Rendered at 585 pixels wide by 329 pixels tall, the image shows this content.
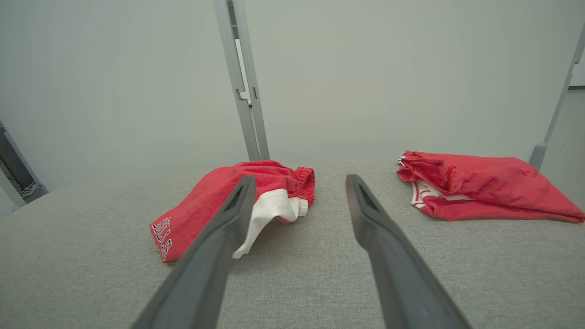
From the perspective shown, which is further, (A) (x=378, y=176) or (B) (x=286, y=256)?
(A) (x=378, y=176)

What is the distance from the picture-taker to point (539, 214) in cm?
27.6

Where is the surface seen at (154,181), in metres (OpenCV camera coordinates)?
(-0.301, 0.039, 0.489)

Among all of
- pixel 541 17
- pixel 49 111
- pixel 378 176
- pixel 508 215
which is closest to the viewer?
pixel 508 215

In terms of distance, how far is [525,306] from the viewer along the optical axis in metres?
0.19

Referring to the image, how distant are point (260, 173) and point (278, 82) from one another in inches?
20.33

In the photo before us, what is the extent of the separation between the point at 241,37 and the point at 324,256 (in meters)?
0.65

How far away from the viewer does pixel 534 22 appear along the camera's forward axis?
581 millimetres

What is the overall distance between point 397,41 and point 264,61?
385mm

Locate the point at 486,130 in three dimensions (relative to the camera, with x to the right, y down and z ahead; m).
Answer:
(0.633, -0.110, 0.721)

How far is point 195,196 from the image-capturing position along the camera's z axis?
29.7 centimetres

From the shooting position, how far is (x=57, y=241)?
33.5 cm

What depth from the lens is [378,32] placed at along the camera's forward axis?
24.64 inches

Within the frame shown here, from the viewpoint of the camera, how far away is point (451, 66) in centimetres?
64.9

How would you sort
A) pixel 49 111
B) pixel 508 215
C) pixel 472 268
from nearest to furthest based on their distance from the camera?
pixel 472 268 < pixel 508 215 < pixel 49 111

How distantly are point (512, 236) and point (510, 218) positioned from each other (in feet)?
0.12

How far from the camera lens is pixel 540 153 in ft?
2.36

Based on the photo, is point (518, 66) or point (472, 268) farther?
point (518, 66)

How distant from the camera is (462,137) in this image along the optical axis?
2.422 ft

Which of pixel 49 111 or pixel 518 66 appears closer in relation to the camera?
pixel 518 66

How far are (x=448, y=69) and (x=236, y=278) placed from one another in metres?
0.77

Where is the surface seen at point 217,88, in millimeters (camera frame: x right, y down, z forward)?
(-242, -243, 726)

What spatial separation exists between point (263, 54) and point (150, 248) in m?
0.59
